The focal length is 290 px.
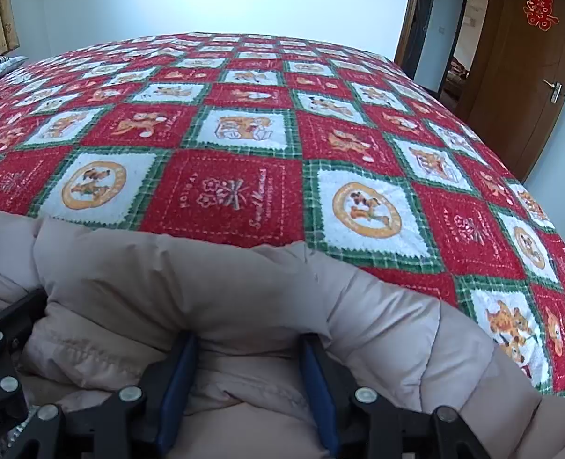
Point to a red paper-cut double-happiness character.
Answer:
(539,12)

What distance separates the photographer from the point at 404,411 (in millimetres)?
68

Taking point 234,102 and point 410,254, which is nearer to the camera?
point 410,254

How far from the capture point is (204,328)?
10.4cm

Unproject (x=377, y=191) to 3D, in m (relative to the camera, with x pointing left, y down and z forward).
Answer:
(-0.071, -0.029, 0.206)

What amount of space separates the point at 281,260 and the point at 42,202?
6.76 inches

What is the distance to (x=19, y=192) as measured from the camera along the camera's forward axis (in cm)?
15.2

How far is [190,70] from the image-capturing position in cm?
38.8

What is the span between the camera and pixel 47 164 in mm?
176

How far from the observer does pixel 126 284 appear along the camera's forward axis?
99 millimetres

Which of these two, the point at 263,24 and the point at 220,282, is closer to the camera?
the point at 220,282

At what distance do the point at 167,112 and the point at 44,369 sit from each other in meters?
0.250

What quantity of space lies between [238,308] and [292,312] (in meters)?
0.021

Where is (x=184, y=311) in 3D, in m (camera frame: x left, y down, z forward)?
(0.037, 0.031, 0.102)

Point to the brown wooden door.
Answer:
(534, 81)

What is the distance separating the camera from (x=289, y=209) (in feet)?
0.578

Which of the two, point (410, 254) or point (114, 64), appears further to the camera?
point (114, 64)

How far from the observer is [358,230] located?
0.566 ft

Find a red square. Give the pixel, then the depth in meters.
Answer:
(230, 198), 0.175 meters

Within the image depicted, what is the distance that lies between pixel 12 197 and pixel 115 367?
17.4cm
